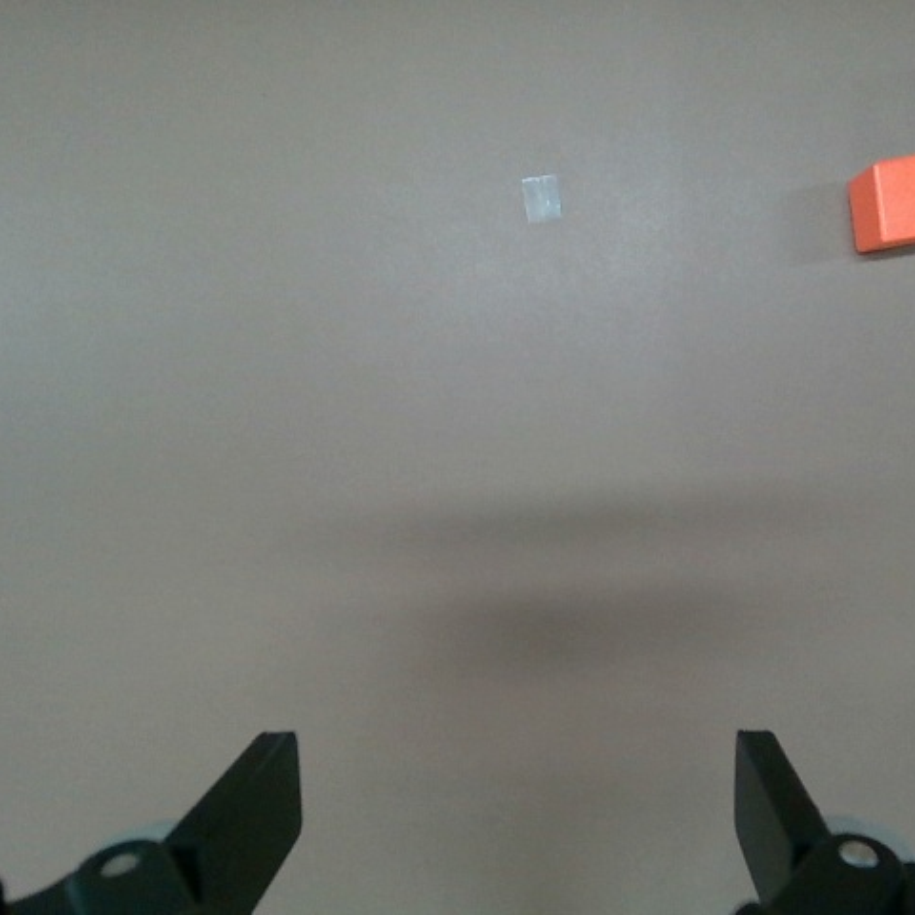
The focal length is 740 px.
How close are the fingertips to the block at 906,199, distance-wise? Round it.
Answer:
About 43 cm straight-line.
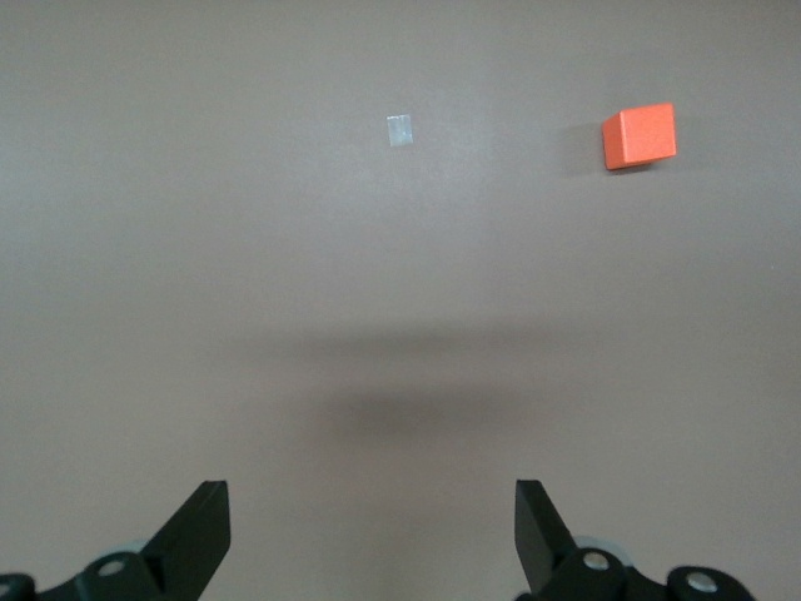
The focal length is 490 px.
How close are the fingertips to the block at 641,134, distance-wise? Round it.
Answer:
About 43 cm straight-line.
